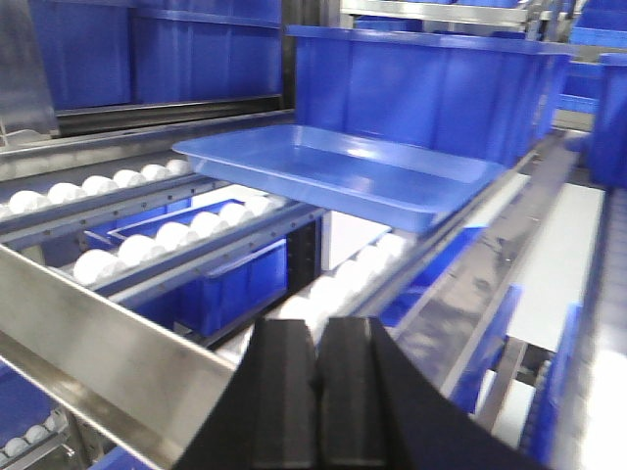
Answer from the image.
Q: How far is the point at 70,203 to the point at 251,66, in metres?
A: 0.553 metres
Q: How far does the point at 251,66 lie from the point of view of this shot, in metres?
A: 0.916 metres
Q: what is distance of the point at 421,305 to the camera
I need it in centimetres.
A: 27.6 centimetres
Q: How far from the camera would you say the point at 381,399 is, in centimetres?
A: 8.5 centimetres
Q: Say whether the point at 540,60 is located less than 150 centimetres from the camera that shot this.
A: Yes
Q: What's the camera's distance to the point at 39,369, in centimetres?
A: 29.7 centimetres
